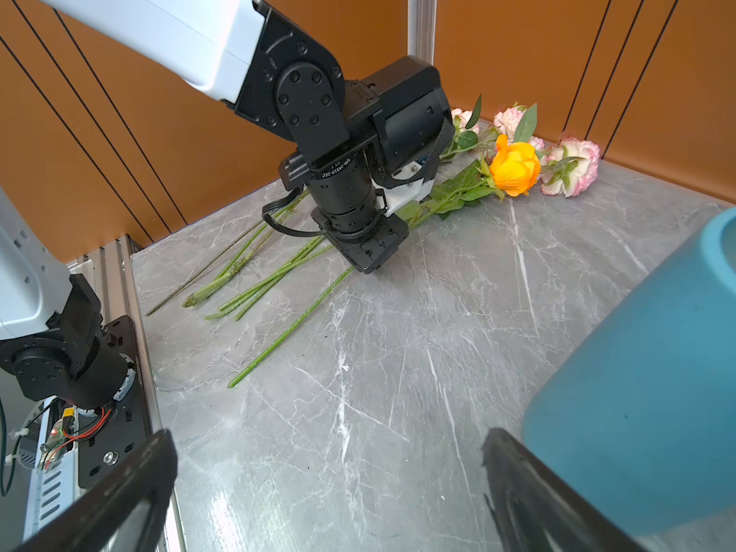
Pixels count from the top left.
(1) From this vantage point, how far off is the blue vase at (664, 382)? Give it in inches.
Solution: approximately 6.0 in
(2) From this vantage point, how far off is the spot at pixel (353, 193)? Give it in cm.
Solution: approximately 26.0 cm
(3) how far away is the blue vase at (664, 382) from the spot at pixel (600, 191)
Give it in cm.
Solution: approximately 42.7 cm
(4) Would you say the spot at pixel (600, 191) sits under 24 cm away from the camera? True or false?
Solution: false
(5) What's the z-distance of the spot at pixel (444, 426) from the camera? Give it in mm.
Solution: approximately 305 mm
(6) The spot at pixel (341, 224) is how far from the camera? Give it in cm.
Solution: approximately 28.8 cm
